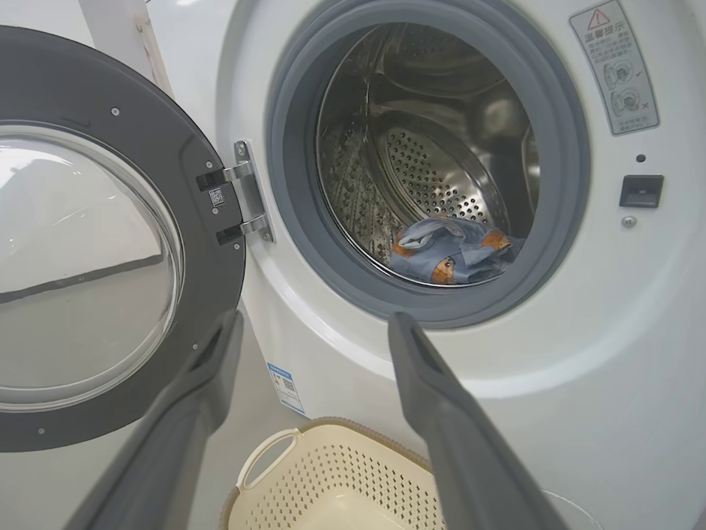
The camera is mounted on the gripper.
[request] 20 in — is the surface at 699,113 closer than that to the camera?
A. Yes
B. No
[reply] A
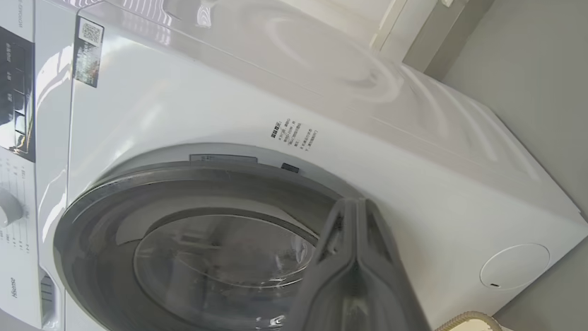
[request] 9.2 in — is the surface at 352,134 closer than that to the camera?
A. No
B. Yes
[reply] A
